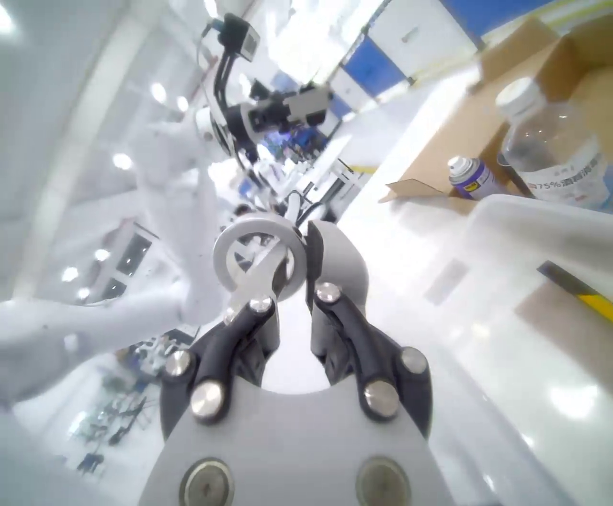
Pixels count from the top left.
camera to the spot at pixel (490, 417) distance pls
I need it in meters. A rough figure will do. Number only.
0.22

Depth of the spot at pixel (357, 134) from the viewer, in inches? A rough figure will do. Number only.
171

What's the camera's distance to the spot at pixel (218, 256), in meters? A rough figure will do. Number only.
0.12

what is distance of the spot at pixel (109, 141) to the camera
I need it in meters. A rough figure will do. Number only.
3.19

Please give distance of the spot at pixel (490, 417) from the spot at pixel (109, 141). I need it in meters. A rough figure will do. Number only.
4.50

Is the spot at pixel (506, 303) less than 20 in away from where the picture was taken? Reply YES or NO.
YES

